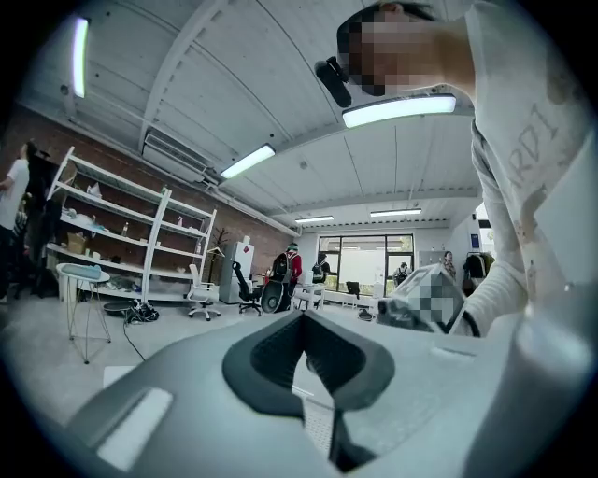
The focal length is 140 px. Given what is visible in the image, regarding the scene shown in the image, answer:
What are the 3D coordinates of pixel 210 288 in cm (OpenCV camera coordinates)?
(-198.4, 109.9, 272.1)

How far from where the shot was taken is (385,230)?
4.520 meters

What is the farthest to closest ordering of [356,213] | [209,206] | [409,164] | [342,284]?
[342,284]
[356,213]
[209,206]
[409,164]

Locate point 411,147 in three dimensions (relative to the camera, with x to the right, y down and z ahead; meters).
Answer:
(1.693, -1.412, 1.576)

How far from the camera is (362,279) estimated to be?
4.655 metres

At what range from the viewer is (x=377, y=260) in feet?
14.846

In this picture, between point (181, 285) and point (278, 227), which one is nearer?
point (181, 285)

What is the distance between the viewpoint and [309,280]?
2.590 m

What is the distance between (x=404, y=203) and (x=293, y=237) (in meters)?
4.337

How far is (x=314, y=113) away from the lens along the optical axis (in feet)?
4.700

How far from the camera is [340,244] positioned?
206.43 inches

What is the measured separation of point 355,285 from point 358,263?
2.724 feet

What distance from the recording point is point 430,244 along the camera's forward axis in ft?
11.643

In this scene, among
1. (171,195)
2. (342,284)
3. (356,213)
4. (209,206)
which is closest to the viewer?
(171,195)

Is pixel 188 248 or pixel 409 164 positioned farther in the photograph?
pixel 188 248

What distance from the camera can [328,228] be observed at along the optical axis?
546.8 cm

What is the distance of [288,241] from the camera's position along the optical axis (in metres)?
5.874

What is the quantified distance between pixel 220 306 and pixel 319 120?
3846 mm

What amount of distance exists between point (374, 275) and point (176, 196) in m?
6.071

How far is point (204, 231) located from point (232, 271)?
1140 millimetres

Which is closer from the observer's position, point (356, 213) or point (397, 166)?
point (397, 166)

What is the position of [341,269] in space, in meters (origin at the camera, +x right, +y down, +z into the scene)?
(1.534, 1.114, 5.060)

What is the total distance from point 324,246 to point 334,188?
2.873 meters
